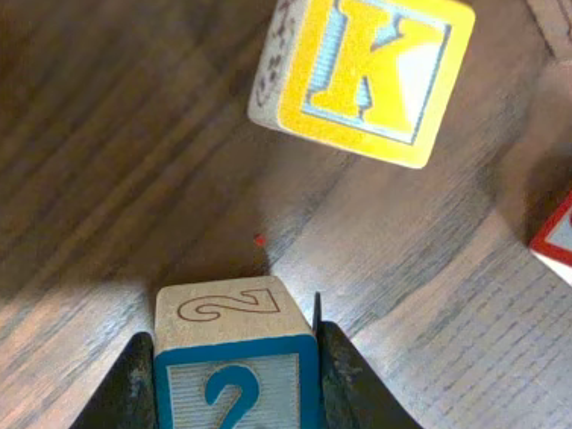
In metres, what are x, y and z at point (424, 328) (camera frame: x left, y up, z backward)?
(-0.036, -0.030, -0.138)

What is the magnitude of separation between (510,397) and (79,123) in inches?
5.46

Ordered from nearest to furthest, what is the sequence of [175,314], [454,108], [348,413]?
[348,413]
[175,314]
[454,108]

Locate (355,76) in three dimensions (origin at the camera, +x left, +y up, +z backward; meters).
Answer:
(-0.012, 0.024, -0.087)

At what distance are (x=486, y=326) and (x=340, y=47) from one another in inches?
3.69

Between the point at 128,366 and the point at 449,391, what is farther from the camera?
the point at 449,391

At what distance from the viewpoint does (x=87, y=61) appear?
102 millimetres

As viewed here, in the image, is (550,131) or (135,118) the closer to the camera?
(135,118)

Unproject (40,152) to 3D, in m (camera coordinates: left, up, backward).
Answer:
(0.055, 0.014, -0.104)

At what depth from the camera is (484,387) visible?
147mm

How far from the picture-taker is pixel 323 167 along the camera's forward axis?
0.121 meters

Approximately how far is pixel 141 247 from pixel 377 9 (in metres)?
0.072

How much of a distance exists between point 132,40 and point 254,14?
2.8 cm

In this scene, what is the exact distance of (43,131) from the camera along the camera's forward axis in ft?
0.339

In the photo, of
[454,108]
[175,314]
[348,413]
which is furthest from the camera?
[454,108]

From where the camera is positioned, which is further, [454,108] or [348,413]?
[454,108]

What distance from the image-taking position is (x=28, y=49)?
0.324 ft

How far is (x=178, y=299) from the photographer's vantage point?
10.6 cm

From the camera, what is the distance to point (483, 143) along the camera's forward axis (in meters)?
0.130

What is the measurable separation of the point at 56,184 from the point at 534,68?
12.0 cm

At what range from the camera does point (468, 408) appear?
148 mm

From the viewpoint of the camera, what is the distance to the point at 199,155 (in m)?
0.113
